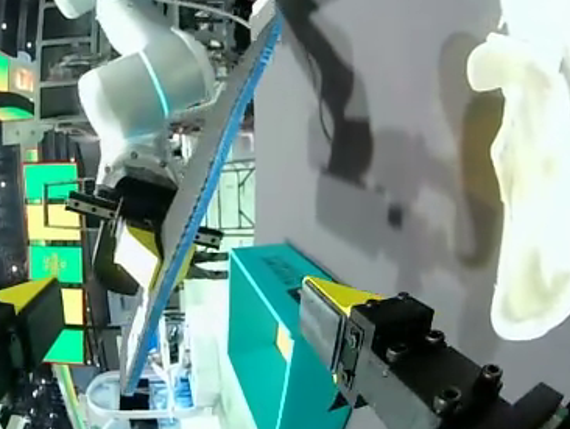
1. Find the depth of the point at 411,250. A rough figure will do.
40 cm
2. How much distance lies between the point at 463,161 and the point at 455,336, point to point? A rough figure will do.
19 cm
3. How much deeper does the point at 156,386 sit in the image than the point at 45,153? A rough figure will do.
74 cm
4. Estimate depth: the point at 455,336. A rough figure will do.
33 cm
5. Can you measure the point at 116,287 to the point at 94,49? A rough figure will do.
224 cm
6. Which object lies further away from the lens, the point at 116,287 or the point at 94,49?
the point at 94,49
